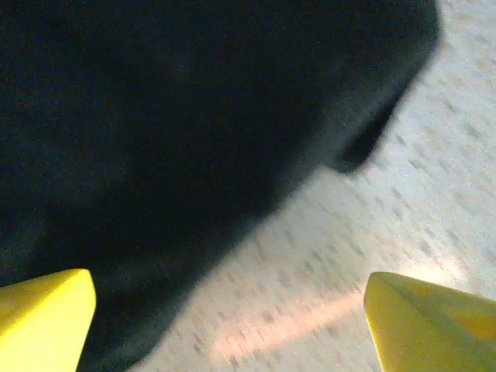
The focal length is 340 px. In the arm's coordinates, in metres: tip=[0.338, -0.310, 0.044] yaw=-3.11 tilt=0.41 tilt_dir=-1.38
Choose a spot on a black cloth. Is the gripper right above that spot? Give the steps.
Black cloth: pixel (142, 106)
Where the gripper would land: (234, 254)
Gap right in the picture ≈ -0.032 m
Gap up in the picture ≈ 0.053 m
Picture right, in the arm's axes = (cos(yaw), sin(yaw)) = (cos(-3.11), sin(-3.11)) = (-1.000, -0.032)
Picture up, in the arm's axes = (-sin(yaw), cos(yaw)) = (0.032, -1.000)
Move = gap right × picture right + gap up × picture up = -0.032 × (-1.000, -0.032) + 0.053 × (0.032, -1.000) = (0.034, -0.052) m
New position = tip + move = (0.338, -0.310) + (0.034, -0.052) = (0.372, -0.362) m
Distance to move = √(0.034² + (-0.052)²) = 0.062 m
Lined up (within 0.02 m)? 0.062 ≥ 0.02, so no
